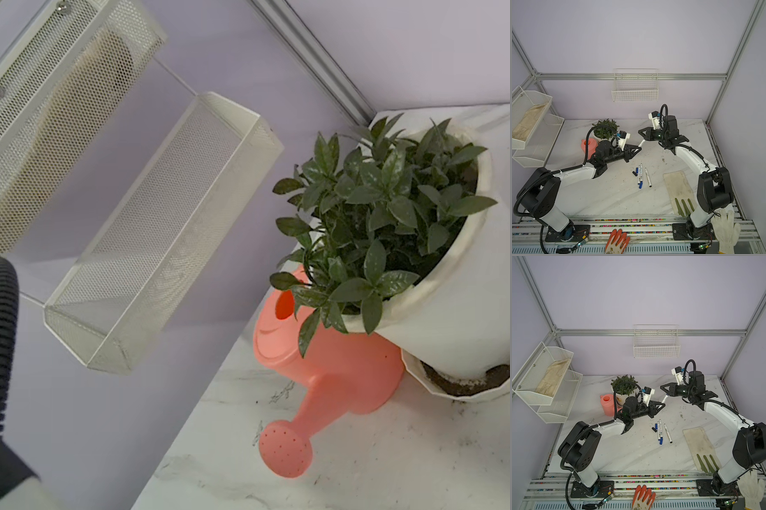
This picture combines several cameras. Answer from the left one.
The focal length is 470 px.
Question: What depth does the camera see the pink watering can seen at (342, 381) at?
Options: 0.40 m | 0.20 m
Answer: 0.40 m

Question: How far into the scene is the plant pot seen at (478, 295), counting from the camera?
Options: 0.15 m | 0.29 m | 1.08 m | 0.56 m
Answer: 0.29 m

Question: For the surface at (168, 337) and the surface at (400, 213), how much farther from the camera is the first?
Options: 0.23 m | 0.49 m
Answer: 0.49 m

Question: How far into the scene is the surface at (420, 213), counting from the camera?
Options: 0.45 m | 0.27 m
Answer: 0.27 m

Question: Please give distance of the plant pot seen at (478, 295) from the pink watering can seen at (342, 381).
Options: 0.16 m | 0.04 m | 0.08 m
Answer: 0.16 m

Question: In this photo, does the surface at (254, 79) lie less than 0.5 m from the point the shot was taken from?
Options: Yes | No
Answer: No

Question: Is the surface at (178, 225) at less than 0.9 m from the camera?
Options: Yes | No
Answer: Yes

